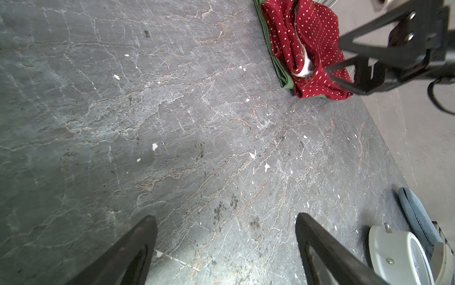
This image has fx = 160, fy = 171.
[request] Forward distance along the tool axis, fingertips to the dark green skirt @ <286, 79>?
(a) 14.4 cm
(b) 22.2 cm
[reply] b
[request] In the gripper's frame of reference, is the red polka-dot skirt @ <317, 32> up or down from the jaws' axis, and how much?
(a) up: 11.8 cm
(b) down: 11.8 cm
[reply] a
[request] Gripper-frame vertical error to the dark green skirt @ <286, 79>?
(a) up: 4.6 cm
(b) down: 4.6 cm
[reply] a
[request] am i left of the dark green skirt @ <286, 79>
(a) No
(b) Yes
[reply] b
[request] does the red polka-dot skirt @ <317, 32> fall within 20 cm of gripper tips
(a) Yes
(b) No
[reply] b
